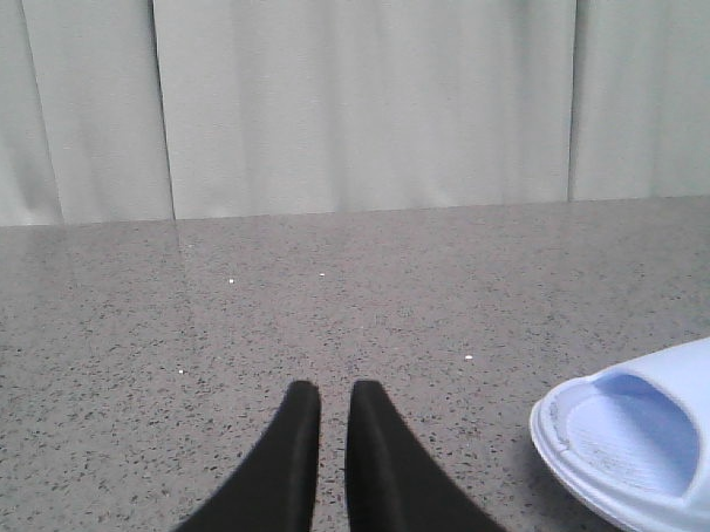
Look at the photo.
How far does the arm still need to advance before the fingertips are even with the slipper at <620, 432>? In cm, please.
10.2 cm
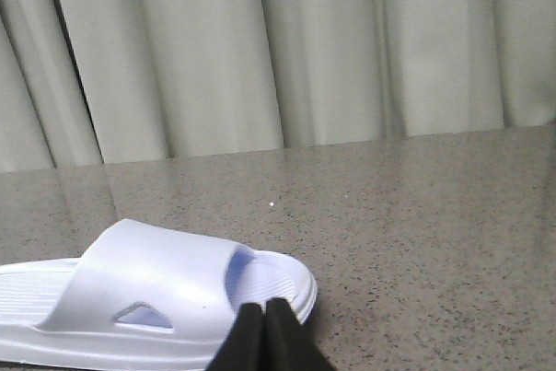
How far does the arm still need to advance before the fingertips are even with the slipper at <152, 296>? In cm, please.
10.3 cm
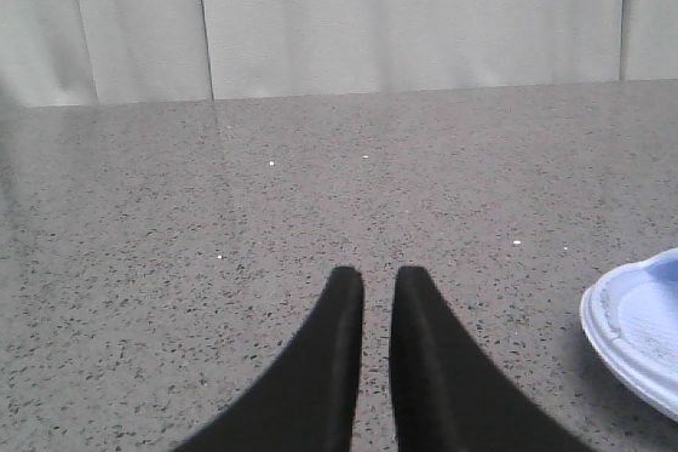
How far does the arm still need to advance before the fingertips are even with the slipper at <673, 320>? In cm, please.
10.2 cm
